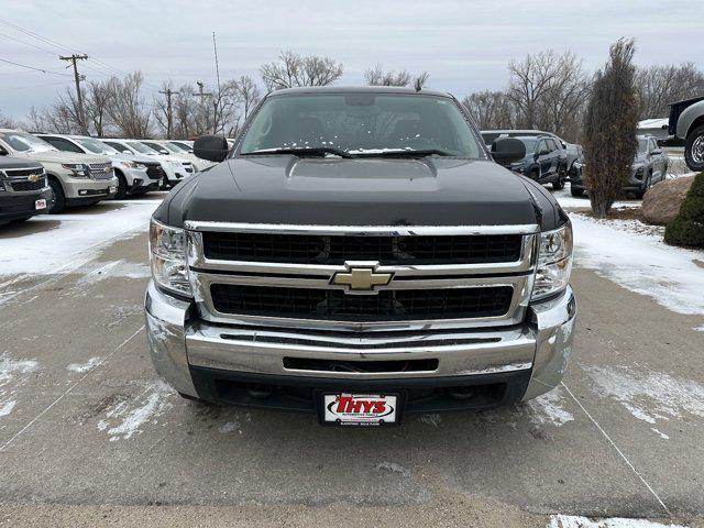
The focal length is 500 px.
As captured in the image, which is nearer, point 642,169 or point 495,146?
point 495,146

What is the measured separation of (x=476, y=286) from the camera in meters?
2.16

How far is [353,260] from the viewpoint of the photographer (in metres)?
2.10

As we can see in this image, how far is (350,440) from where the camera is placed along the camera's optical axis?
8.74ft

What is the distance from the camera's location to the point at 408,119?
3551mm

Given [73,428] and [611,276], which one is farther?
[611,276]

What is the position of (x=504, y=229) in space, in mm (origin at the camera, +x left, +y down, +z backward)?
(-640, -146, -2090)

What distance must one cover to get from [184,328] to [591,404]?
242cm

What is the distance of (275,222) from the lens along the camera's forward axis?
206 cm

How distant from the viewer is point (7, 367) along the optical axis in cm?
347

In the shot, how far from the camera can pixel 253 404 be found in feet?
7.34

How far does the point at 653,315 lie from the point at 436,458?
3194 mm

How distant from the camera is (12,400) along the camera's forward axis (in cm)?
303

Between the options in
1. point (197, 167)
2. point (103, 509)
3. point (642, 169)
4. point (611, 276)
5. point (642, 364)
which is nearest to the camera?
point (103, 509)

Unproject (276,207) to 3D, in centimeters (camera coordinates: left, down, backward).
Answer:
(32, -24, -209)

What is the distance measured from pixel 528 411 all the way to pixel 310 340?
1571 mm

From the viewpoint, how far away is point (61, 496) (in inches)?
88.1

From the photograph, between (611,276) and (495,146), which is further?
(611,276)

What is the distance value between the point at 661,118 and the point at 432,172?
254ft

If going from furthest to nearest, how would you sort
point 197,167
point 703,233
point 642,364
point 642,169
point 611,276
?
1. point 197,167
2. point 642,169
3. point 703,233
4. point 611,276
5. point 642,364

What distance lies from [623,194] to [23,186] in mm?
11826

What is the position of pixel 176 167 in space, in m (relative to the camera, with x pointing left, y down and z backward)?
(5.73, -3.14, -16.25)

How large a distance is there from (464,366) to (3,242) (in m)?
8.22
